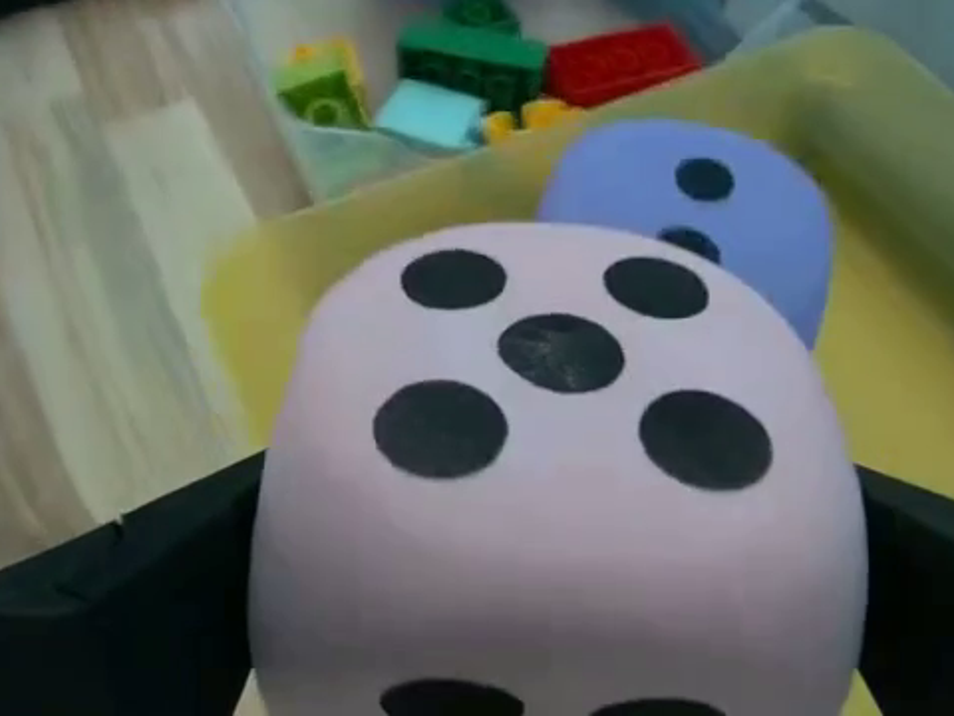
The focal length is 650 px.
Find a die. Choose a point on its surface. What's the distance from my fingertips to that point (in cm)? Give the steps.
Where the fingertips would meet: at (550, 470), depth ~ 10.9 cm
Die: at (559, 539), depth ~ 6.2 cm
Forward = object depth - fingertip depth = 6.2 - 10.9 = -4.7 cm
Right of the fingertips ~ -0.4 cm
Down from the fingertips ~ -0.1 cm
Distance = sqrt(forward**2 + right**2 + down**2) = sqrt((-4.7)**2 + (-0.4)**2 + (-0.1)**2) = 4.7 cm
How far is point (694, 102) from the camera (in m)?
0.232
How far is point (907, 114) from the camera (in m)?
0.241
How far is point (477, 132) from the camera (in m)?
0.273
